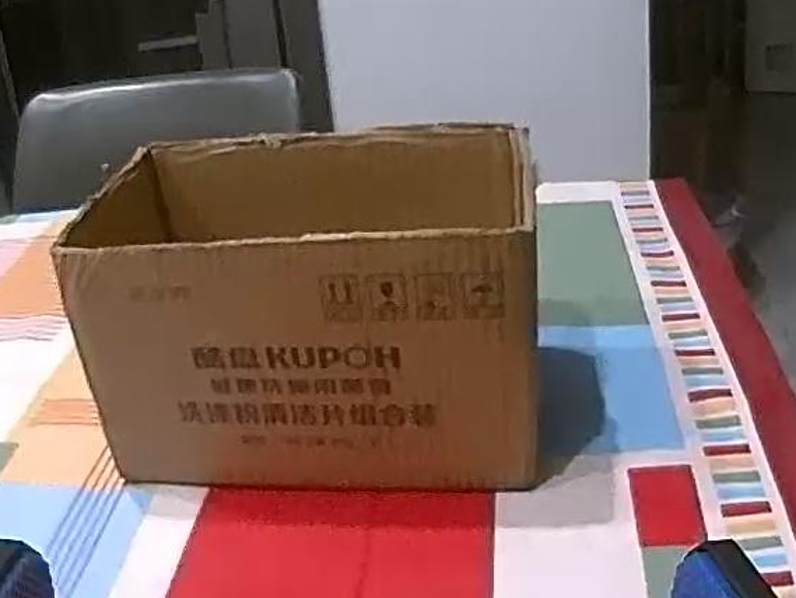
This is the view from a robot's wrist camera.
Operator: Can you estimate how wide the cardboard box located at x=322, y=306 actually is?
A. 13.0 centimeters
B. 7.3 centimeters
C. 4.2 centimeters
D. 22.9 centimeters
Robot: D. 22.9 centimeters
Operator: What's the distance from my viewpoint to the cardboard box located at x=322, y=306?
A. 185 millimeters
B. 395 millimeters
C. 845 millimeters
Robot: B. 395 millimeters
